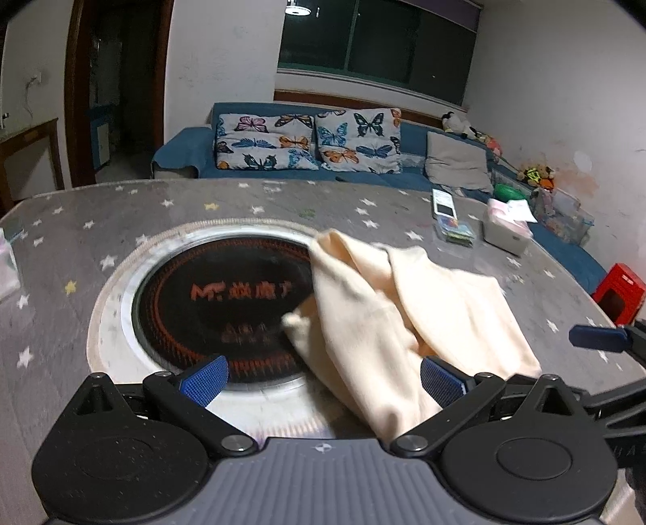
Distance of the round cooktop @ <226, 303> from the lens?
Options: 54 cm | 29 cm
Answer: 29 cm
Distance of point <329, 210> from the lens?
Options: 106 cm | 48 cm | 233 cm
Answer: 48 cm
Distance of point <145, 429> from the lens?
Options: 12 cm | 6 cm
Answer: 6 cm
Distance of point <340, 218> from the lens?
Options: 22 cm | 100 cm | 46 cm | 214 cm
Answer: 46 cm
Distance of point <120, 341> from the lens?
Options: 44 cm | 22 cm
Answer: 22 cm
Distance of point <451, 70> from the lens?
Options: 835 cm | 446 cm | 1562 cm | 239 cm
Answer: 239 cm
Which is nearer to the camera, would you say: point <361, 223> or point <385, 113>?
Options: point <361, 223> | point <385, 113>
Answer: point <361, 223>
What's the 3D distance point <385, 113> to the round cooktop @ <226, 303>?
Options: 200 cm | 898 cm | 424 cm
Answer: 200 cm
